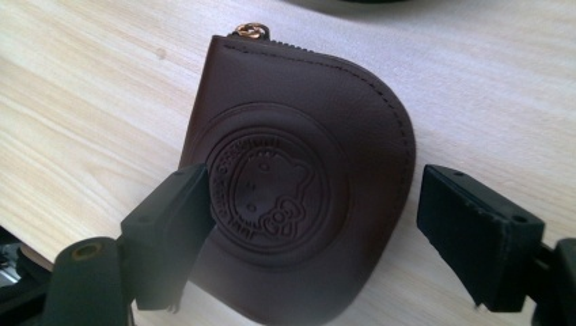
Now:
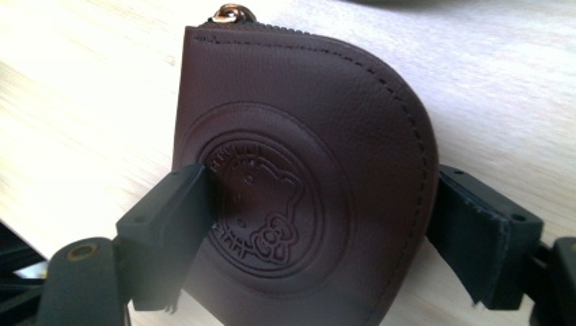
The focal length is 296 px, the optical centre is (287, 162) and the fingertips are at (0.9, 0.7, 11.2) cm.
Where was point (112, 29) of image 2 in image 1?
[105, 23]
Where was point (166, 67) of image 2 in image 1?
[157, 59]
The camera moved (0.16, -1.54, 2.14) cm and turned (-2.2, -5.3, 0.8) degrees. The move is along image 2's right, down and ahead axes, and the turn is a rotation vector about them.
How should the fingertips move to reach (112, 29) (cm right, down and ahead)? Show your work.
In image 1: (105, 23)
Lens distortion: small
With the camera's turn undone = (105, 23) rotated by (2.2, 5.3, -0.8) degrees = (136, 19)
Parallax in x = 136 − 112 = 24 px
Pixels from centre = 136 − 287 = -151 px
Depth = (focal length × move right − pixels from centre × move ahead) ÷ parallax = (296 × 0.16 − (-151) × 2.14) ÷ 24 = (47.36 − (-323.14)) ÷ 24 = 370.5 ÷ 24 = 15.4 cm
Right of the camera = (x − centre x) × depth ÷ focal length = (112 − 287) × 15.4 ÷ 296 = -9.1 cm
Down from the camera = (y − centre y) × depth ÷ focal length = (29 − 162) × 15.4 ÷ 296 = -6.9 cm
From the fingertips = (right, down, depth) − fingertips = (-9.1, -6.9, 15.4) − (0.9, 0.7, 11.2) = (-10.0, -7.6, 4.2) cm
If I closed now, would that point be between the fingertips? no
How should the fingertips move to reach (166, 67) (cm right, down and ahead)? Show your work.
In image 1: (157, 59)
Lens distortion: small
With the camera's turn undone = (157, 59) rotated by (2.2, 5.3, -0.8) degrees = (185, 52)
Parallax in x = 185 − 166 = 19 px
Pixels from centre = 185 − 287 = -102 px
Depth = (focal length × move right − pixels from centre × move ahead) ÷ parallax = (296 × 0.16 − (-102) × 2.14) ÷ 19 = (47.36 − (-218.28)) ÷ 19 = 265.64 ÷ 19 = 14.0 cm
Right of the camera = (x − centre x) × depth ÷ focal length = (166 − 287) × 14.0 ÷ 296 = -5.7 cm
Down from the camera = (y − centre y) × depth ÷ focal length = (67 − 162) × 14.0 ÷ 296 = -4.5 cm
From the fingertips = (right, down, depth) − fingertips = (-5.7, -4.5, 14.0) − (0.9, 0.7, 11.2) = (-6.6, -5.2, 2.8) cm
If I closed now, would that point be between the fingertips? no
